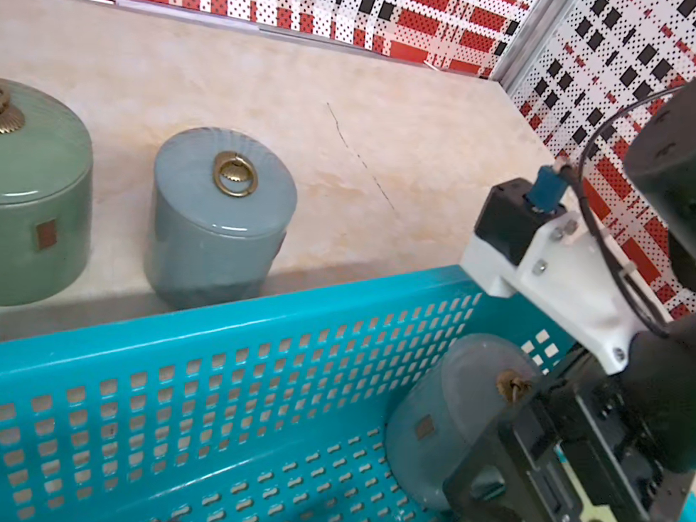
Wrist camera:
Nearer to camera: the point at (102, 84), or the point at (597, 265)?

the point at (597, 265)

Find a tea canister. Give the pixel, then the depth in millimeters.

(444, 402), 253 mm

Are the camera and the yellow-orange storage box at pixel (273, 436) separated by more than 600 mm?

not in frame

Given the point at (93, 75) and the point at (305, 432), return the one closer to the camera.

the point at (305, 432)

